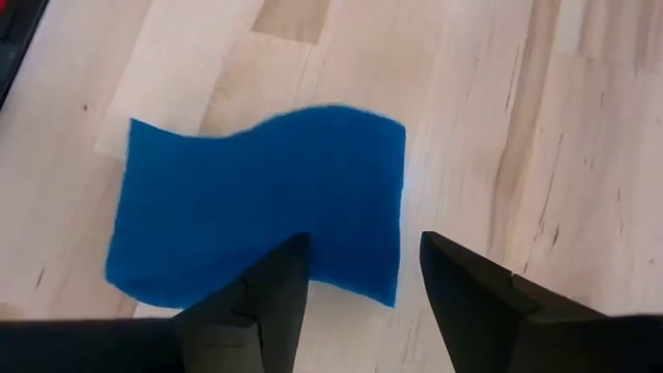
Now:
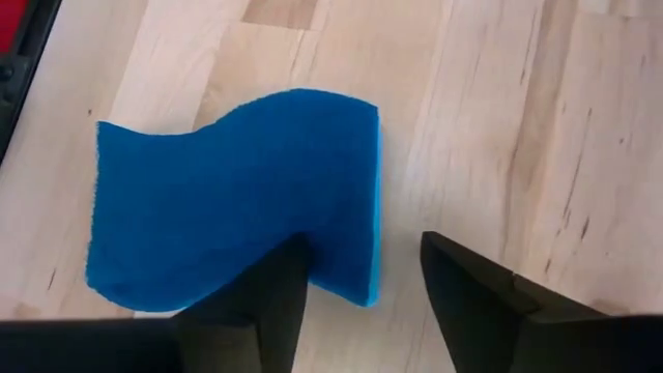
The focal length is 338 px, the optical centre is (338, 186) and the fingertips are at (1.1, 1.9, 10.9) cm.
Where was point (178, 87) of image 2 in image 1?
[183, 89]
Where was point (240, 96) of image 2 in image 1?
[249, 103]
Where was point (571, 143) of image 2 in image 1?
[546, 163]
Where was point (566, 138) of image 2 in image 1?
[541, 158]
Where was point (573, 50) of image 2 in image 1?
[548, 83]
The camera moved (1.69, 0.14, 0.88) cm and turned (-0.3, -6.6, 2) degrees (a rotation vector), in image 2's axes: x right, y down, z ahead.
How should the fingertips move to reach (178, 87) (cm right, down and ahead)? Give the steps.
Match in image 1: (183, 89)
Lens distortion: small
Corrected for the turn = (183, 89) rotated by (0.3, 6.6, -2) degrees = (225, 96)
Shift in x = 225 - 178 = 47 px
Pixels from centre = 225 - 338 = -113 px
Depth = (focal length * move right - pixels from centre * move ahead) / shift = (338 * 1.69 - (-113) * 0.88) / 47 = (571.22 - (-99.44)) / 47 = 670.66 / 47 = 14.3 cm
Right of the camera = (x - centre x) * depth / focal length = (178 - 338) * 14.3 / 338 = -6.8 cm
Down from the camera = (y - centre y) * depth / focal length = (87 - 186) * 14.3 / 338 = -4.2 cm
From the fingertips = (right, down, depth) - fingertips = (-6.8, -4.2, 14.3) - (1.1, 1.9, 10.9) = (-7.9, -6.1, 3.4) cm
Is that point where the fingertips would close? no
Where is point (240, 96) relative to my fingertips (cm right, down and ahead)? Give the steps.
Match in image 1: (249, 103)
Lens distortion: small
Corrected for the turn = (249, 103) rotated by (0.3, 6.6, -2) degrees = (287, 106)
Shift in x = 287 - 240 = 47 px
Pixels from centre = 287 - 338 = -51 px
Depth = (focal length * move right - pixels from centre * move ahead) / shift = (338 * 1.69 - (-51) * 0.88) / 47 = (571.22 - (-44.88)) / 47 = 616.1 / 47 = 13.1 cm
Right of the camera = (x - centre x) * depth / focal length = (240 - 338) * 13.1 / 338 = -3.8 cm
Down from the camera = (y - centre y) * depth / focal length = (96 - 186) * 13.1 / 338 = -3.5 cm
From the fingertips = (right, down, depth) - fingertips = (-3.8, -3.5, 13.1) - (1.1, 1.9, 10.9) = (-4.9, -5.4, 2.2) cm
Is that point where the fingertips would close? no
